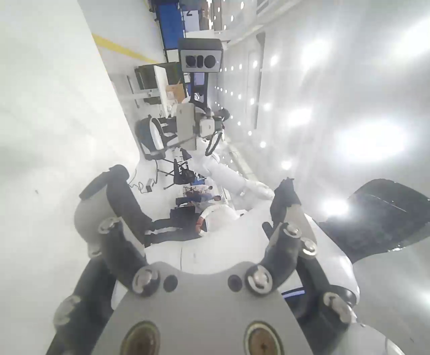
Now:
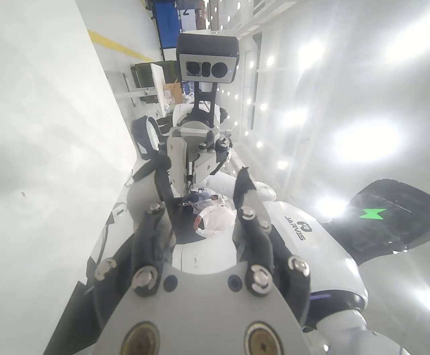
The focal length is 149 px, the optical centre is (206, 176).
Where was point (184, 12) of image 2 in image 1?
[188, 13]
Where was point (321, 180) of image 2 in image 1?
[325, 180]
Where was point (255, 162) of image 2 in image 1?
[258, 162]
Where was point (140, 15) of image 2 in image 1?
[143, 17]
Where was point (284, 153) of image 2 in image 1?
[288, 153]
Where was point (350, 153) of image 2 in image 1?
[355, 153]
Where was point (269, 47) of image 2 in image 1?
[272, 46]
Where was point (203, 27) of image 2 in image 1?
[206, 28]
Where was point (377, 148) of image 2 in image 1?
[382, 148]
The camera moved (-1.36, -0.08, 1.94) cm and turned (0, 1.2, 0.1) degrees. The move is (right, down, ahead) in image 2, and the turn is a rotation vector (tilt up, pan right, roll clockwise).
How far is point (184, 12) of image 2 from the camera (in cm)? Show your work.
Match in image 1: (188, 13)
Lens distortion: small
Without the rotation = (188, 13) rotated by (0, -1.2, -0.1) degrees = (185, 13)
Shift in x = 185 − 184 = 1 px, too small to triangulate
Depth by eye ≈ 496.4 cm
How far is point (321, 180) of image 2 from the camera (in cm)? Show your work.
Match in image 1: (325, 180)
Lens distortion: small
Without the rotation = (325, 180) rotated by (0, -1.2, -0.1) degrees = (320, 180)
Shift in x = 320 − 321 = -1 px, too small to triangulate
Depth by eye ≈ 427.9 cm
